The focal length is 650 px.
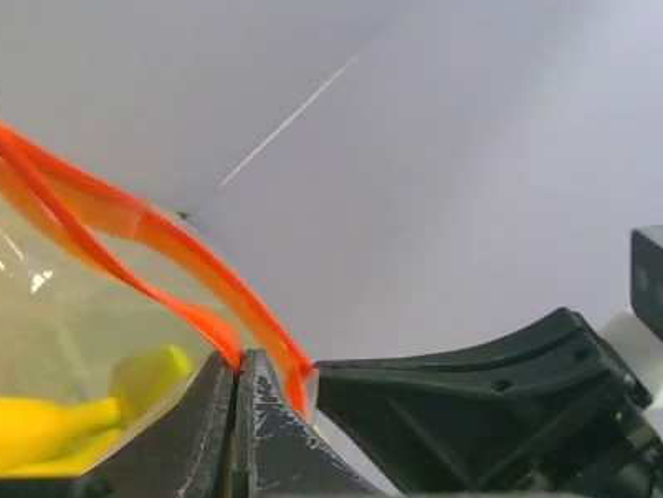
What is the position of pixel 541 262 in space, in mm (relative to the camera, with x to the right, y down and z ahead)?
(250, 16, 793)

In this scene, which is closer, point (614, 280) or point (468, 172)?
point (614, 280)

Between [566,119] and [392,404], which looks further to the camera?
[566,119]

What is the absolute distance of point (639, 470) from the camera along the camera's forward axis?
25.8cm

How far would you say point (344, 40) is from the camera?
919mm

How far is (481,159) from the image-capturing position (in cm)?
84.6

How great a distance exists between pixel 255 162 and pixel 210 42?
254 millimetres

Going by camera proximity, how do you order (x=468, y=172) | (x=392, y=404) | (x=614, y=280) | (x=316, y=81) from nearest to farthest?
1. (x=392, y=404)
2. (x=614, y=280)
3. (x=468, y=172)
4. (x=316, y=81)

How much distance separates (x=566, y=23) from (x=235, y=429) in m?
0.85

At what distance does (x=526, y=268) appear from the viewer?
0.80 metres

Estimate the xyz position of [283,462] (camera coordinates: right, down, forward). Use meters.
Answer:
(-0.006, 0.028, 0.083)

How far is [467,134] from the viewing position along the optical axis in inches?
33.90

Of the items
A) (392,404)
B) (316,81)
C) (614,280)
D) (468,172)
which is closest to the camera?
(392,404)

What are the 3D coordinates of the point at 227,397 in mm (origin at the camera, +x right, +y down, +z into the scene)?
(-18, 26, 111)

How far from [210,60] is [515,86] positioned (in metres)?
0.39

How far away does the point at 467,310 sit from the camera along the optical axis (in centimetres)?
82.1

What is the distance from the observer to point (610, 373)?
25.2 centimetres

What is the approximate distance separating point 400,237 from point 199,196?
33.8 centimetres

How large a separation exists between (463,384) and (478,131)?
639 millimetres

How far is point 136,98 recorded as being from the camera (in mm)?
774

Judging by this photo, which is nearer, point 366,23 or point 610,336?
point 610,336

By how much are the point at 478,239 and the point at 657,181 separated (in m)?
0.21

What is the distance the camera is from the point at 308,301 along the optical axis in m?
0.92
